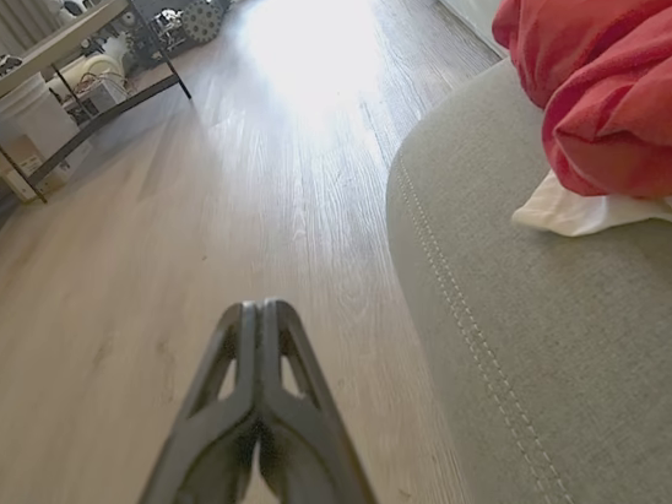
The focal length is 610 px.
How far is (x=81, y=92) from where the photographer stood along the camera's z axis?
8.716 feet

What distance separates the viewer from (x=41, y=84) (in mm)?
2256

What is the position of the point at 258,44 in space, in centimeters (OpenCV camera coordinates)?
(-31.9, -85.0, 244.5)

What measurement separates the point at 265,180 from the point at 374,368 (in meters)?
0.706

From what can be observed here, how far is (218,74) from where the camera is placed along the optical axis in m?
2.383

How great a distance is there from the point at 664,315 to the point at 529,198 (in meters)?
0.105

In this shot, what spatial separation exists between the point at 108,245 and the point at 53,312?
234mm

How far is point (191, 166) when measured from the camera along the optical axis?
67.99 inches

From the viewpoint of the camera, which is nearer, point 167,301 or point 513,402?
point 513,402

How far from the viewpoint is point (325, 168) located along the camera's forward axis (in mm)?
1302

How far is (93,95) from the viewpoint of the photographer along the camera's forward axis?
2.693 metres

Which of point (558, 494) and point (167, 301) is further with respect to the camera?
point (167, 301)

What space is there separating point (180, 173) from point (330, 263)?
2.795 ft

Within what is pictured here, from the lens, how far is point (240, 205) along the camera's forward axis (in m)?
1.368

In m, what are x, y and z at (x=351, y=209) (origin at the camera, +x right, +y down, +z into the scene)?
(0.025, -0.078, 1.124)

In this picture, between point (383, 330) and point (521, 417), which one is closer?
point (521, 417)

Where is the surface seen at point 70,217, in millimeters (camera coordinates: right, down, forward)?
(-881, -112, 1932)

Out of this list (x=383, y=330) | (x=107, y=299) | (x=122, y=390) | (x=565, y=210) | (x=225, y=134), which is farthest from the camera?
(x=225, y=134)

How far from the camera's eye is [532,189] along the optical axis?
1.113ft

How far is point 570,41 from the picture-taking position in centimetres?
31.1

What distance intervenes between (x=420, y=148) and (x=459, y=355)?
20.0 centimetres

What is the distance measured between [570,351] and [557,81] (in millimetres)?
137

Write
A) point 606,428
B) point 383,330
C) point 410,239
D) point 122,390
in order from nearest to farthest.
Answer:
1. point 606,428
2. point 410,239
3. point 383,330
4. point 122,390
